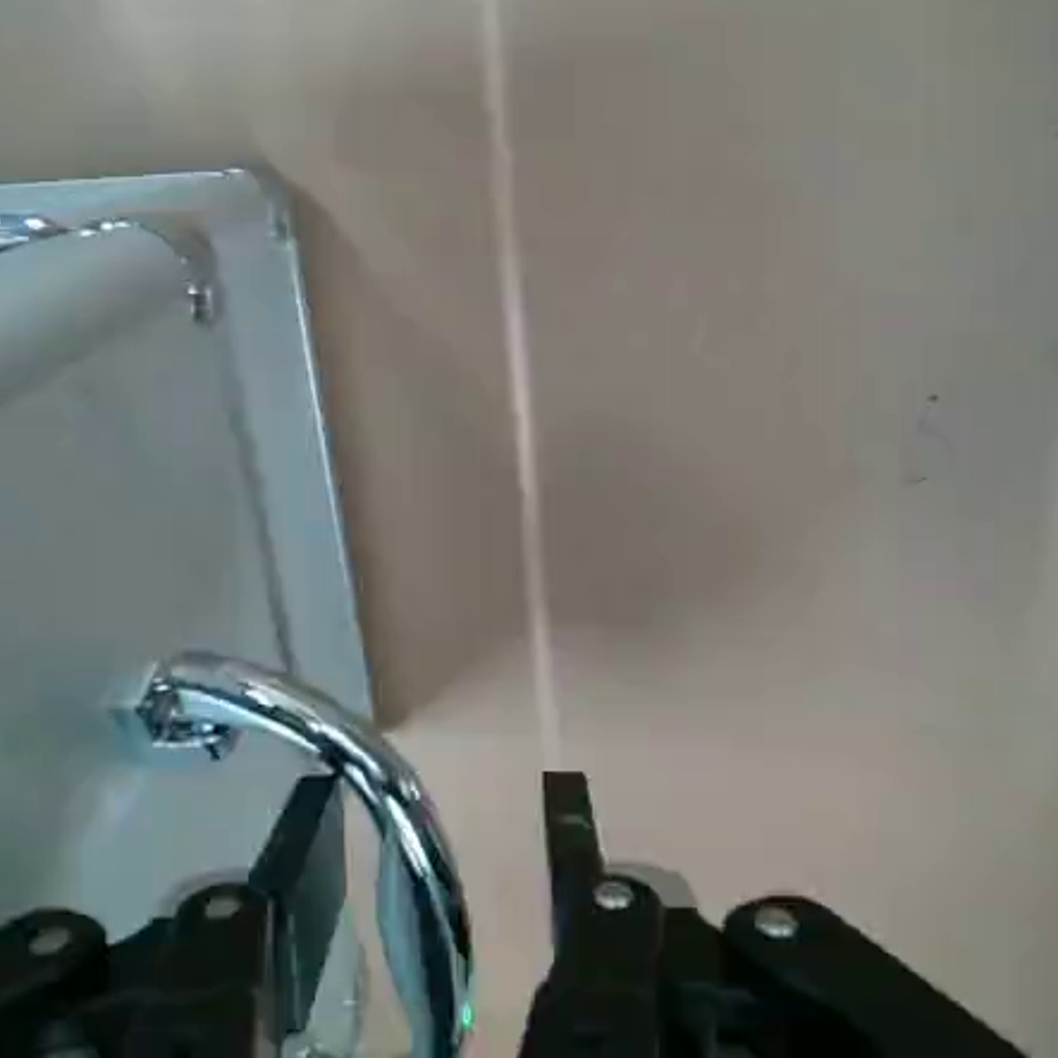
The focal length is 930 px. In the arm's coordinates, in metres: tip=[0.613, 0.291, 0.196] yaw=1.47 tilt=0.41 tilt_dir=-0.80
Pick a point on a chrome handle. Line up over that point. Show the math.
Chrome handle: pixel (373, 779)
Where the gripper would land: (623, 429)
Gap right in the image ≈ -0.012 m
Gap up in the image ≈ 0.007 m, ignoring height (the point only appears below the landing spot because of the viewpoint)
Image right, in the arm's axes = (cos(yaw), sin(yaw)) = (cos(1.47), sin(1.47)) = (0.101, 0.995)
Image up, in the arm's axes = (-sin(yaw), cos(yaw)) = (-0.995, 0.101)
Move = gap right × image right + gap up × image up = -0.012 × (0.101, 0.995) + 0.007 × (-0.995, 0.101) = (-0.008, -0.011) m
Target = tip + move = (0.613, 0.291) + (-0.008, -0.011) = (0.605, 0.280) m
Length of the move = √((-0.008)² + (-0.011)²) = 0.014 m
Lined up to begin with (within 0.02 m)? 0.014 < 0.02, so yes
